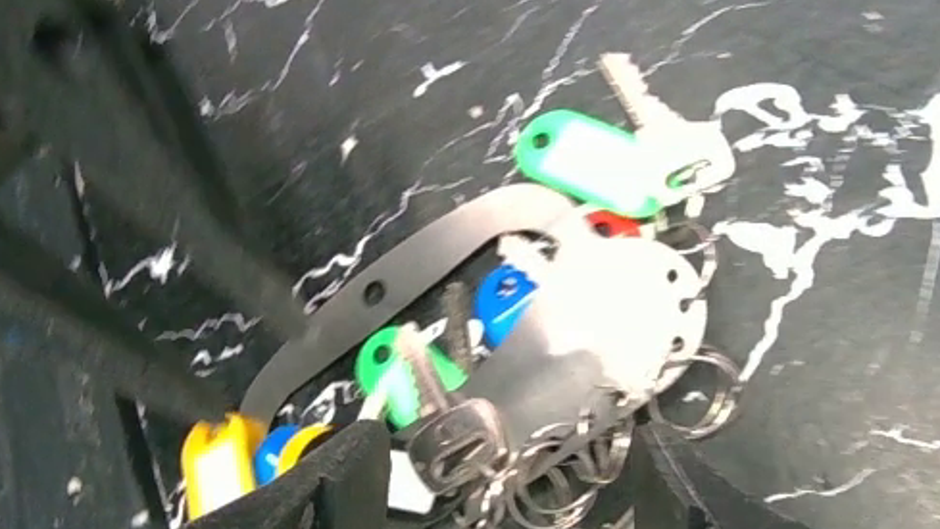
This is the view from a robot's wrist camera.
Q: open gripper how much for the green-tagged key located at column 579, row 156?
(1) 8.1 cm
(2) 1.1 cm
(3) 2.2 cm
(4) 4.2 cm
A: 3
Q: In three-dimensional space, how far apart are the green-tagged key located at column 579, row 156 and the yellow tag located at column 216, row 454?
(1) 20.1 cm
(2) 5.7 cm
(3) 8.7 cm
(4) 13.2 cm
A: 4
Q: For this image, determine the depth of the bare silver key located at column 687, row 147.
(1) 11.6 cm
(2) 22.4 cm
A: 2
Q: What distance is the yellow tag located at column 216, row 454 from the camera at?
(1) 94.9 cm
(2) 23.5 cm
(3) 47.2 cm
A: 2
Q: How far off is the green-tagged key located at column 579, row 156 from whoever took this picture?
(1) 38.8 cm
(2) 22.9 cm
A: 2
